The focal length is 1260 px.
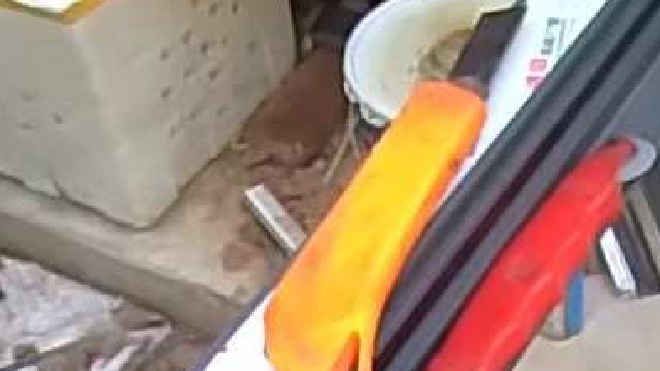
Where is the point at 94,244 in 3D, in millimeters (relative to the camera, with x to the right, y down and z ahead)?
(-346, 87, 1883)

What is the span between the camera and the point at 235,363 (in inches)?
15.92

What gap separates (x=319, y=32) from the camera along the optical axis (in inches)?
82.33

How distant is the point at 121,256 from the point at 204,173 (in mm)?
210

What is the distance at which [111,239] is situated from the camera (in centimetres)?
185.8

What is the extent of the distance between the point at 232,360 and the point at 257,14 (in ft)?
5.191

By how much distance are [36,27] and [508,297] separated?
1.282 metres

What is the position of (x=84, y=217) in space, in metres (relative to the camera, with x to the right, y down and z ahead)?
(-0.363, 0.047, 1.897)

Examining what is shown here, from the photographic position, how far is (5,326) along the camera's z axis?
6.328 ft

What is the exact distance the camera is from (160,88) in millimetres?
1794

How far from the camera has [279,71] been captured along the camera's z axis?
2033mm

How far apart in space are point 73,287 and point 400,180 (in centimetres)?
158.1

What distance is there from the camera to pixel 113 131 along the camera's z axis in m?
1.733

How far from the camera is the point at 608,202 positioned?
0.513m

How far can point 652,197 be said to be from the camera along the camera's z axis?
1.723 meters

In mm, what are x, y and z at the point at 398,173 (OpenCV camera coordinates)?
(24, -4, 435)
